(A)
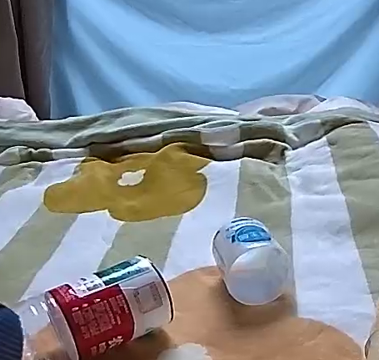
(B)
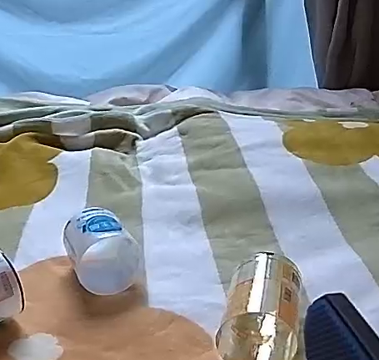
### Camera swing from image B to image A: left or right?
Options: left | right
left

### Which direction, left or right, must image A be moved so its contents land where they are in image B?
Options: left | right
left

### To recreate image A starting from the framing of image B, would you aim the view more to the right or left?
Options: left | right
left

